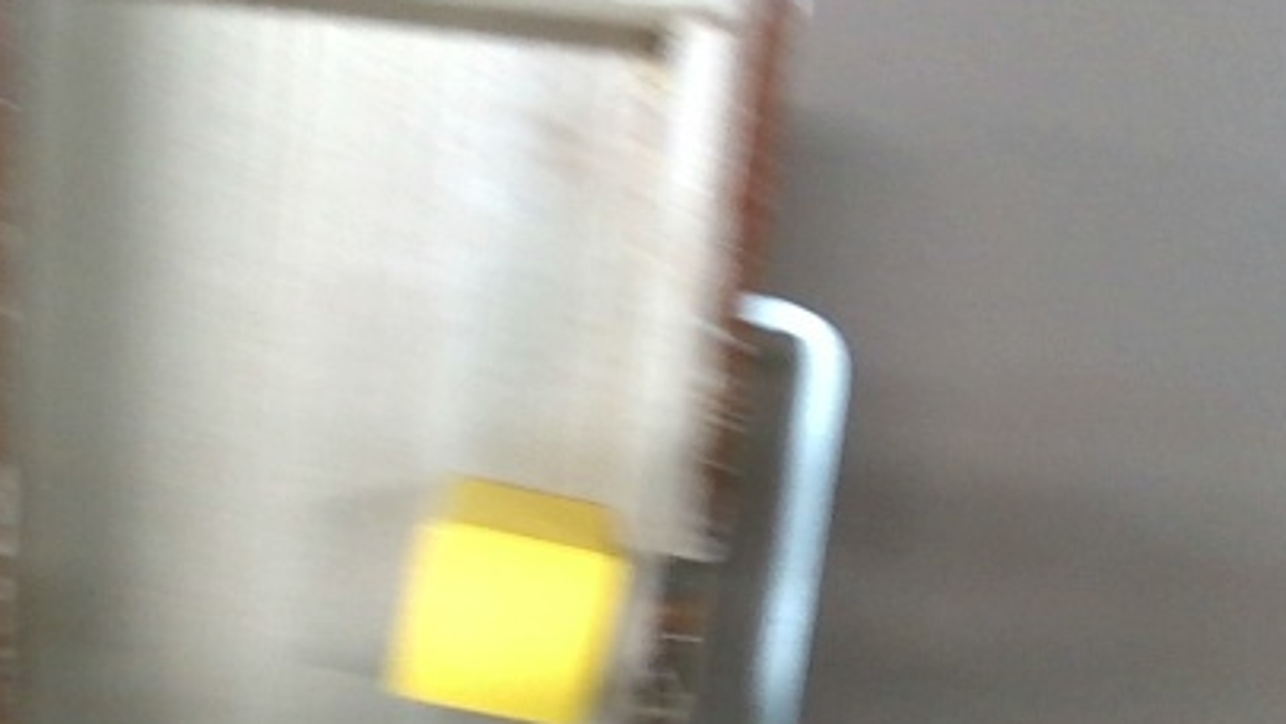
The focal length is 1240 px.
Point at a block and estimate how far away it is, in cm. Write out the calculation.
Position in the image: (503, 604)
Edges: (487, 715), (536, 492)
Apparent span = √((536 - 487)² + (715 - 492)²) = 228 px
True span ≈ 6.2 cm
Distance from the camera = focal length · true span / apparent span = 1240 · 6.2 / 228 = 33.7 cm
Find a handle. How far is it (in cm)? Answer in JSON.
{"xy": [798, 557], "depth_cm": 48.0}
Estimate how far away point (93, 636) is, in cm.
36.4
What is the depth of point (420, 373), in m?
0.353
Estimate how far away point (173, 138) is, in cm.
33.2
